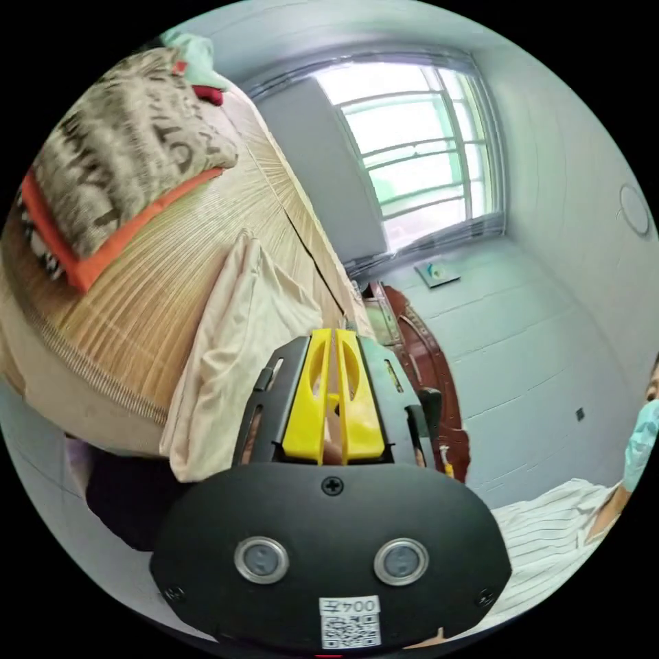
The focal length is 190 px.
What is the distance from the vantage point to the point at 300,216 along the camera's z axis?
992 millimetres

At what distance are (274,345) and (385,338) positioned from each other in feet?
5.809

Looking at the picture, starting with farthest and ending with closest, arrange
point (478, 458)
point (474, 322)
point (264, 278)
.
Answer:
point (474, 322), point (478, 458), point (264, 278)

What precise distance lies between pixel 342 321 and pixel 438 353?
1.305 meters

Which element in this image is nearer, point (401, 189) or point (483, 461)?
point (483, 461)

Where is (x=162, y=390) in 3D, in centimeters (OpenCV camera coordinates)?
(-16.2, 5.3, 13.9)

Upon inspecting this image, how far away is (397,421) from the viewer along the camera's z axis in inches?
2.72

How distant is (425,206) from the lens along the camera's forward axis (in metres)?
2.301

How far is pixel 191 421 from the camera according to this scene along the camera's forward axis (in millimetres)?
145

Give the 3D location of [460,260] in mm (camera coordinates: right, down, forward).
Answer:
(2009, -1154, 2478)

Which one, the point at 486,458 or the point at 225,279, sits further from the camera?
the point at 486,458

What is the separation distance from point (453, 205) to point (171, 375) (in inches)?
141.41

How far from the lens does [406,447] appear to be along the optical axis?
6.0 cm

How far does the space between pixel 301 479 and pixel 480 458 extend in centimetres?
199.5

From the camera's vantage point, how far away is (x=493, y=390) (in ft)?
4.716

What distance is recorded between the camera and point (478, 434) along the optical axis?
129.1cm

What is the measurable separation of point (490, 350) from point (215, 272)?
2351 mm

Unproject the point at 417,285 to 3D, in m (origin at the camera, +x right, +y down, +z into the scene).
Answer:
(1.226, -0.703, 2.561)

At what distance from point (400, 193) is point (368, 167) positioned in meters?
0.603

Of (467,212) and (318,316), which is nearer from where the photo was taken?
(318,316)

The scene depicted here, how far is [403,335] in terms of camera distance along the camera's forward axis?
2.108m

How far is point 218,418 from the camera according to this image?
0.180 m

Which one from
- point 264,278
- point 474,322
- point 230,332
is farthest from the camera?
point 474,322
